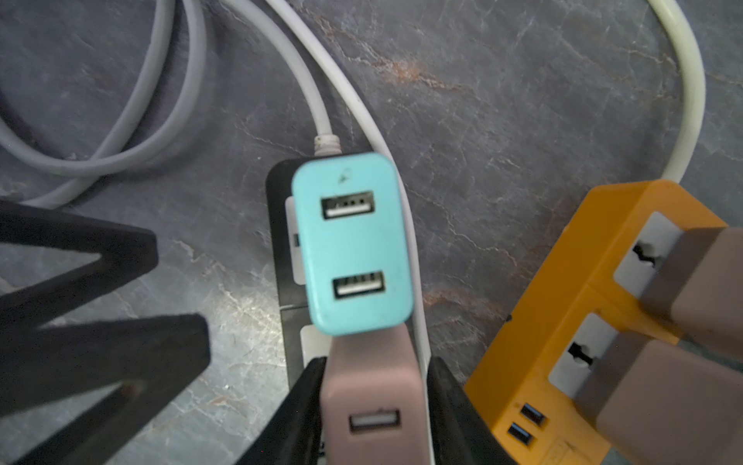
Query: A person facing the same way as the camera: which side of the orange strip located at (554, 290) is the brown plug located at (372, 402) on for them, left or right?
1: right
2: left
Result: 2
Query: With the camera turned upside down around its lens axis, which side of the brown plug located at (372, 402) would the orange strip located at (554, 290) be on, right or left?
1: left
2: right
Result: 1
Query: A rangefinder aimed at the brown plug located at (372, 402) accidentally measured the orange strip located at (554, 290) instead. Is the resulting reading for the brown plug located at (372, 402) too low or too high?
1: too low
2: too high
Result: 2
